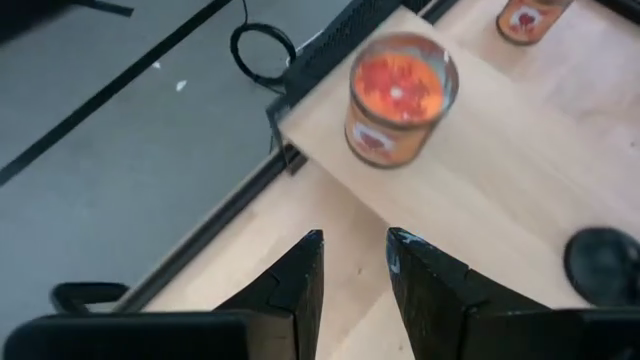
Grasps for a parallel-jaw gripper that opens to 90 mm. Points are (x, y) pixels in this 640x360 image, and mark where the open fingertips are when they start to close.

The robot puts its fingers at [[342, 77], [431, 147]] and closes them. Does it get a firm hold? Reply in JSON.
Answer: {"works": true}

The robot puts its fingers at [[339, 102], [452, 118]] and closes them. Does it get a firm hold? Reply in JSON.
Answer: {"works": true}

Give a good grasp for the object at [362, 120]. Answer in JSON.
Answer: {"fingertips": [[341, 83], [451, 118]]}

